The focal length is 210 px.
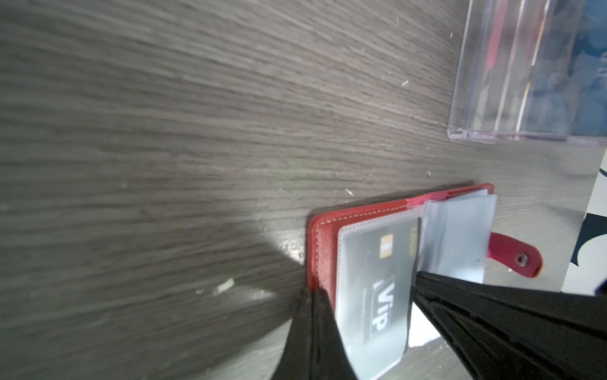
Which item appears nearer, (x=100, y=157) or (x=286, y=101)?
(x=100, y=157)

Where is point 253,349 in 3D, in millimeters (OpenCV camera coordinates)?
(-23, 65, 89)

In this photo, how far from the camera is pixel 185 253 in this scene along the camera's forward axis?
0.224 ft

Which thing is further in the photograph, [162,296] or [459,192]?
[459,192]

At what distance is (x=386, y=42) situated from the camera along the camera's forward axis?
0.303ft

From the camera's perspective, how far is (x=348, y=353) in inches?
4.29

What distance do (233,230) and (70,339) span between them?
4.9 centimetres

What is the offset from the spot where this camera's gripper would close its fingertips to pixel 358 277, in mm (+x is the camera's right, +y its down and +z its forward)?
(25, -8, 10)

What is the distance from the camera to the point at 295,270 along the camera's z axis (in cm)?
9.2

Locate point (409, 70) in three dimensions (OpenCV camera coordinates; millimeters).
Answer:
(49, -51, 102)

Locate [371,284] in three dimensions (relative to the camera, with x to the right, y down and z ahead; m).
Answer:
(0.033, 0.048, 0.109)

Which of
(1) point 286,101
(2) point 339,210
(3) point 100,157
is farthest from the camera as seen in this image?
(2) point 339,210

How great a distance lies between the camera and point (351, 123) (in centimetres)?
9.1

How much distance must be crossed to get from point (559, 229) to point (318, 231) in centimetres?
47.8

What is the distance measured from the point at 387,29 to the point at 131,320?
13.6cm

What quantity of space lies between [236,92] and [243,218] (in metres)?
0.039

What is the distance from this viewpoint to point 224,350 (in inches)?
3.22

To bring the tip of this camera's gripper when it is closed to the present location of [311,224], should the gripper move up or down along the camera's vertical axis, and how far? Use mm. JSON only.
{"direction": "up", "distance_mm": 35}

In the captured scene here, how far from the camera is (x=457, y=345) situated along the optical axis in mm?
115

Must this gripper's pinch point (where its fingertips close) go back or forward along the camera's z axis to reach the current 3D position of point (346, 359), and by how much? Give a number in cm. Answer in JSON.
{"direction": "back", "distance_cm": 3.4}

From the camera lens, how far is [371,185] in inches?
4.11

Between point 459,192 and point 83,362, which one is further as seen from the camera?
point 459,192

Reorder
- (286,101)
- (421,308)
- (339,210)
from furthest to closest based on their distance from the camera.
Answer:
(421,308)
(339,210)
(286,101)

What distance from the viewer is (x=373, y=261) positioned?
4.20 inches

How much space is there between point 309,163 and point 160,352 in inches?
3.10

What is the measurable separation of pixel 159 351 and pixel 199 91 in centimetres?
7.9

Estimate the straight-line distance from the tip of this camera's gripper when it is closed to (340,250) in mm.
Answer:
27
